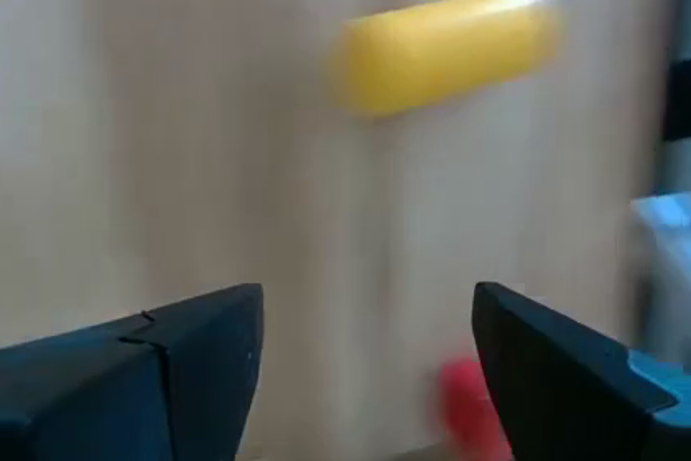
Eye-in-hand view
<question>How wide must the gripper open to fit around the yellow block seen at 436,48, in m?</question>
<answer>0.029 m</answer>
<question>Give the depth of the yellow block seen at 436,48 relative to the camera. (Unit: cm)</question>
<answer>15.8 cm</answer>
